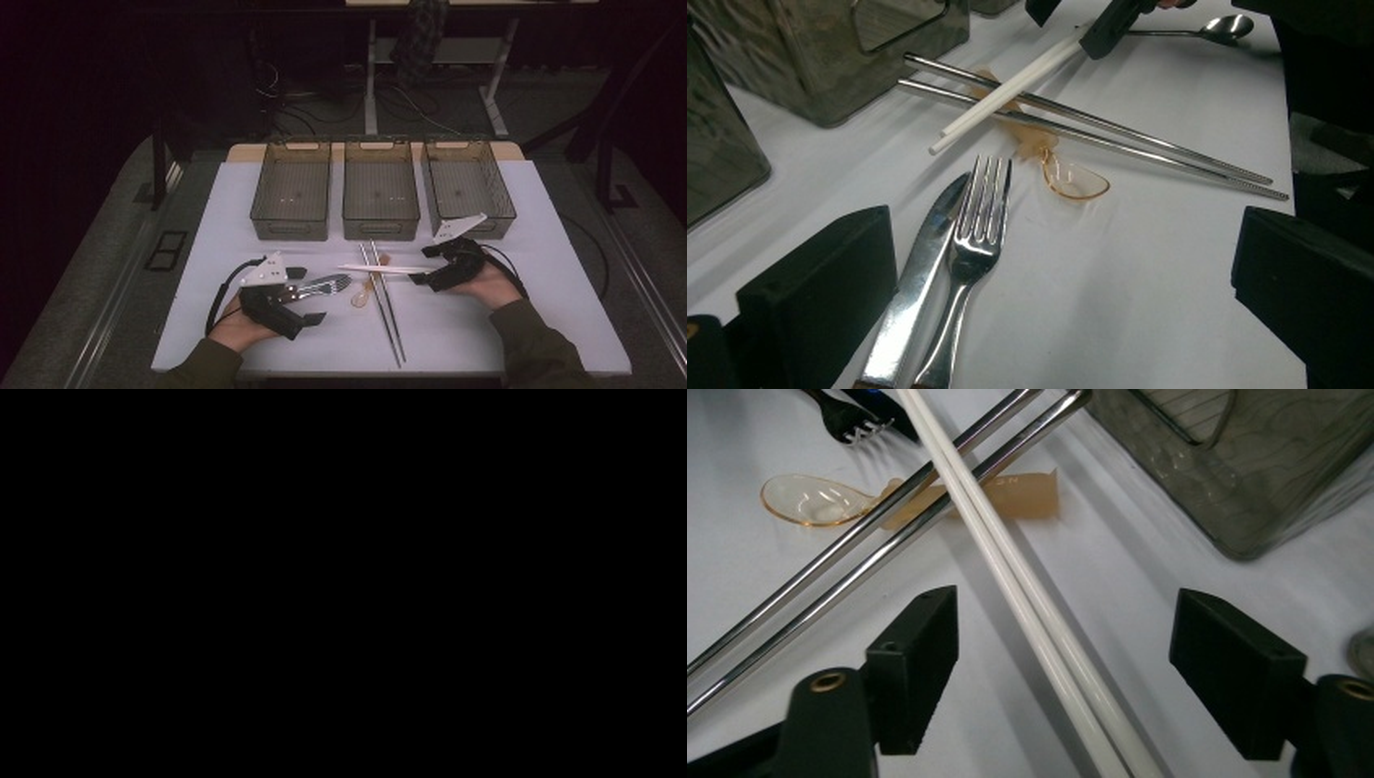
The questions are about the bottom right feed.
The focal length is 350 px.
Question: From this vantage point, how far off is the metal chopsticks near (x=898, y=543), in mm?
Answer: About 135 mm

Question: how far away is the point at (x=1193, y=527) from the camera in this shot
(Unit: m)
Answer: About 0.147 m

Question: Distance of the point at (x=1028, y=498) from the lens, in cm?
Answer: About 14.5 cm

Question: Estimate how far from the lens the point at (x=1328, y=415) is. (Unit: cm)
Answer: About 8.5 cm

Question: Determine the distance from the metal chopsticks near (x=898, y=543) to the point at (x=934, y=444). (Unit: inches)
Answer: About 1.7 in

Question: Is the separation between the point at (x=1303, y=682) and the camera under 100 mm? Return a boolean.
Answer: True

